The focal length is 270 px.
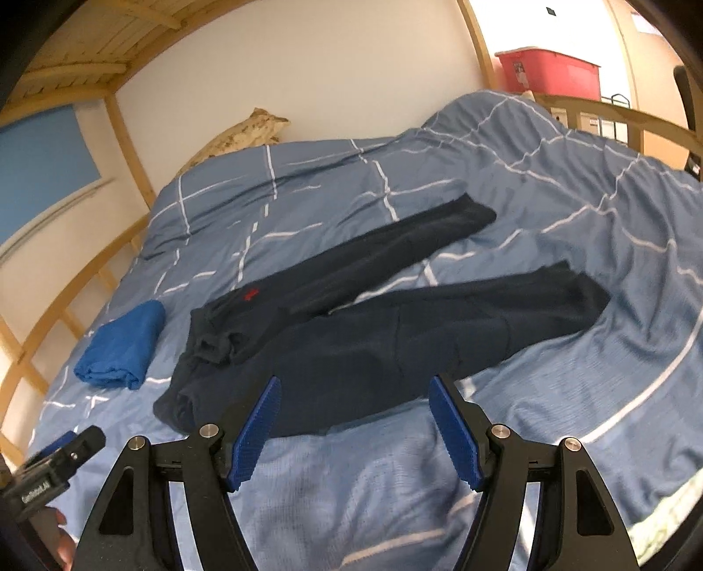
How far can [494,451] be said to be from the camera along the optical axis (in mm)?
66

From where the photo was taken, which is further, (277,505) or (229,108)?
(229,108)

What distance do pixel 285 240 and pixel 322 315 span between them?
10.49 inches

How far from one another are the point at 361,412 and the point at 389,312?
0.103m

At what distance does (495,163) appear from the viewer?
1.644 ft

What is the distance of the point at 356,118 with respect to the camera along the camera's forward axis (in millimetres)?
1002

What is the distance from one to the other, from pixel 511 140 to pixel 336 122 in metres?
0.764

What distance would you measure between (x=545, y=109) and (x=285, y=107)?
3.460ft

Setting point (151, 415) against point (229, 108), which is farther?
point (229, 108)

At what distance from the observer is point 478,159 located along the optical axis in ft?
1.850

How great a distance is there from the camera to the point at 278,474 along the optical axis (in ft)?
0.564

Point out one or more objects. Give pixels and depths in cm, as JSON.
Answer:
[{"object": "bed", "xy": [570, 211], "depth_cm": 29.8}, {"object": "small red logo", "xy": [250, 294], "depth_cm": 38.6}]

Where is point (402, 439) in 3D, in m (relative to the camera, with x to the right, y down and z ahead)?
(0.033, 0.096, 0.171)

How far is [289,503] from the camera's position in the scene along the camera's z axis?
0.479ft

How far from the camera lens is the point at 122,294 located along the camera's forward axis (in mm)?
632

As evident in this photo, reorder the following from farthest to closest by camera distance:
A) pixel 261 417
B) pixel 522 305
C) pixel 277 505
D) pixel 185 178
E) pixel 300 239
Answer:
pixel 185 178, pixel 300 239, pixel 522 305, pixel 277 505, pixel 261 417

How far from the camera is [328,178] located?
0.747 metres

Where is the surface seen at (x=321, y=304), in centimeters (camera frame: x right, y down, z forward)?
(-3.8, 0.2, 30.8)
